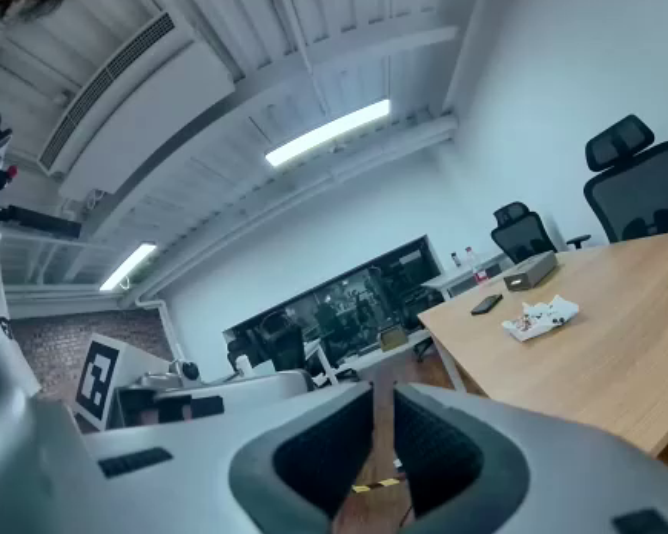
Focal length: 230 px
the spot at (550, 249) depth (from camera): 1.44 meters
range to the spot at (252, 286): 3.58 meters
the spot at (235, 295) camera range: 3.65 meters
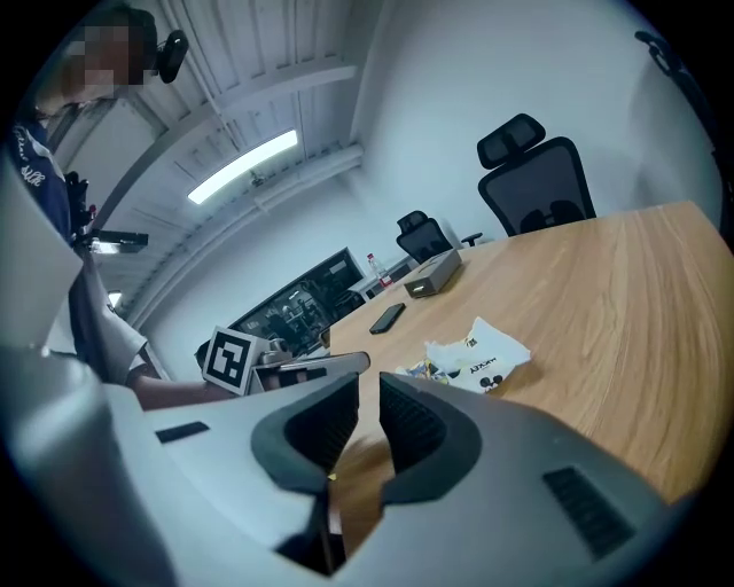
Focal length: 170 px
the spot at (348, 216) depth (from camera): 2.75 meters
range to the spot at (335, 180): 2.65 meters
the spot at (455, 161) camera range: 1.17 meters
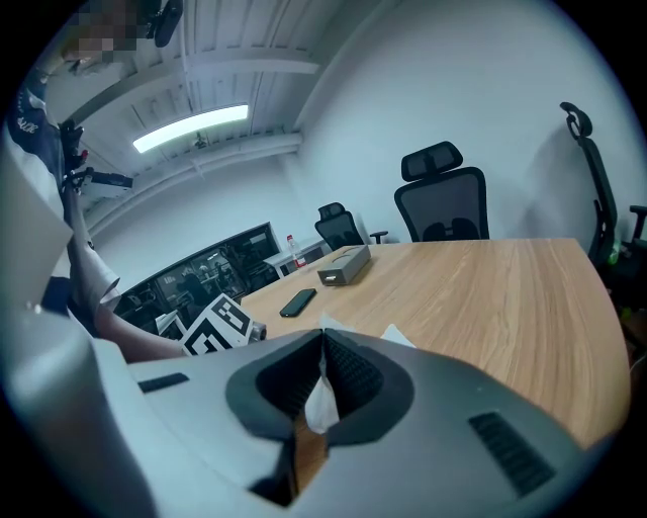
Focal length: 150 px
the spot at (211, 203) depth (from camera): 2.14 meters
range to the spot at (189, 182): 1.91 meters
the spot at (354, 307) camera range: 0.39 meters
